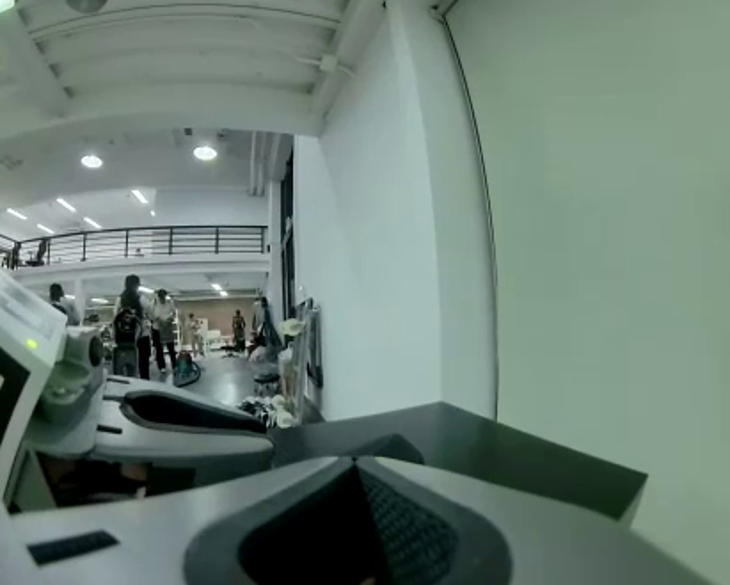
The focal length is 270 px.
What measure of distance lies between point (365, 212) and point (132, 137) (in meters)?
6.30

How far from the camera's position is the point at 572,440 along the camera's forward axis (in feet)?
1.85

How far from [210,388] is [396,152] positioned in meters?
3.77

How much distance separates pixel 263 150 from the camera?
5.20 meters

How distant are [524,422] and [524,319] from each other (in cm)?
32.1

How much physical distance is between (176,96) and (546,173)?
2.23m

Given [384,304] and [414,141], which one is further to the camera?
[384,304]

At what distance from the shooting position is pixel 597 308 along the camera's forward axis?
55.0 centimetres

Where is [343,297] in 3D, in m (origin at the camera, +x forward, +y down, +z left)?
(1.565, 0.030, 0.124)

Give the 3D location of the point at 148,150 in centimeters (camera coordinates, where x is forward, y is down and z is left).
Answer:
(460.9, -329.5, 467.1)

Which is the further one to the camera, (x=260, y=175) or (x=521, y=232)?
(x=260, y=175)

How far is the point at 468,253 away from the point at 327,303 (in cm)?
121.0

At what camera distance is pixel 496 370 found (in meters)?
0.84

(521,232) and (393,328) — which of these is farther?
(393,328)

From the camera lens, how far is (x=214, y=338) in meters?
5.67

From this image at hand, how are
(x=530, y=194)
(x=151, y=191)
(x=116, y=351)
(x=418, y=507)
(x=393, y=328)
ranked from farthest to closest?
(x=151, y=191) > (x=116, y=351) > (x=393, y=328) > (x=530, y=194) > (x=418, y=507)

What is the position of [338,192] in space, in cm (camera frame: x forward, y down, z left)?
(162.0, -61.5, 15.8)

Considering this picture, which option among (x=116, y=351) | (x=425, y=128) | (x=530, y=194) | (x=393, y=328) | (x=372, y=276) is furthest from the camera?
(x=116, y=351)

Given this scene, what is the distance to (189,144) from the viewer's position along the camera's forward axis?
495.1 centimetres

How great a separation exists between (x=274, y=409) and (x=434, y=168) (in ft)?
7.12

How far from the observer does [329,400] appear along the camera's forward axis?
1.89m

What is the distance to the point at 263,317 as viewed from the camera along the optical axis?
5.64 meters

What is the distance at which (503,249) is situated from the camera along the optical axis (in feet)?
2.70
